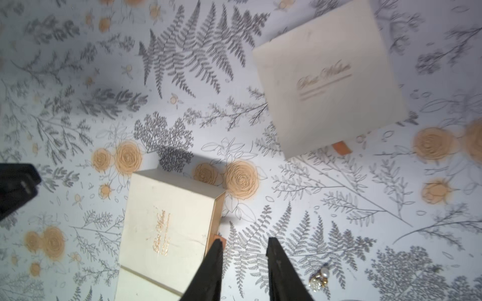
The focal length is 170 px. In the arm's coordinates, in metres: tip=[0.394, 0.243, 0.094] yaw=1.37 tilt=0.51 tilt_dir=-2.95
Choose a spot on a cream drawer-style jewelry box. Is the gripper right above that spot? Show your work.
Cream drawer-style jewelry box: pixel (174, 205)
Where the gripper would land: (261, 204)
Error right in the image ≈ -0.078 m
Error up in the image ≈ 0.003 m
Image right, in the arm's axes = (cos(yaw), sin(yaw)) = (cos(1.37), sin(1.37)) = (0.199, 0.980)
Image up, in the arm's axes = (-sin(yaw), cos(yaw)) = (-0.980, 0.199)
Move = error right × image right + error up × image up = -0.078 × (0.199, 0.980) + 0.003 × (-0.980, 0.199) = (-0.018, -0.076) m
Target = tip + move = (0.394, 0.243) + (-0.018, -0.076) = (0.376, 0.167) m
Distance to move = √((-0.018)² + (-0.076)²) = 0.078 m
Lined up (within 0.02 m)? 0.078 ≥ 0.02, so no
